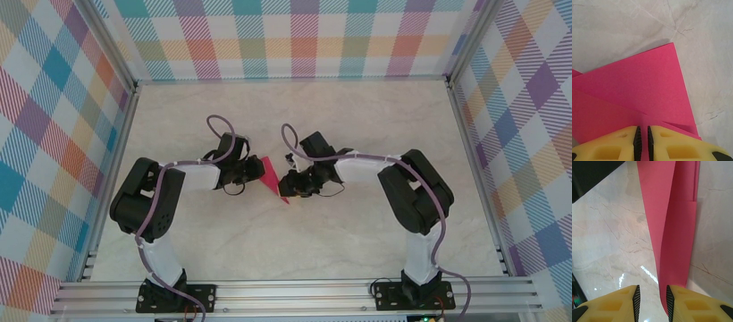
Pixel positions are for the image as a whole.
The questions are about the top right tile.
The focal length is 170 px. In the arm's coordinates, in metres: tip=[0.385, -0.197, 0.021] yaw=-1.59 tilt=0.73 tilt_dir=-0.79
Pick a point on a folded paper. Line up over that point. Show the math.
Folded paper: pixel (630, 90)
Spot straight below the gripper: (642, 134)
Error right in the picture: about -0.007 m
Error up in the picture: about 0.024 m
Picture right, in the arm's axes = (cos(yaw), sin(yaw)) = (cos(-1.59), sin(-1.59)) = (-0.019, -1.000)
Picture up, in the arm's axes = (-sin(yaw), cos(yaw)) = (1.000, -0.019)
Move = error right * picture right + error up * picture up = -0.007 * (-0.019, -1.000) + 0.024 * (1.000, -0.019) = (0.024, 0.007) m
Goal = tip + move = (0.385, -0.197) + (0.024, 0.007) = (0.409, -0.190) m
Distance to move = sqrt(0.024^2 + 0.007^2) = 0.025 m
Lined up to begin with (within 0.02 m)? 0.025 >= 0.02, so no
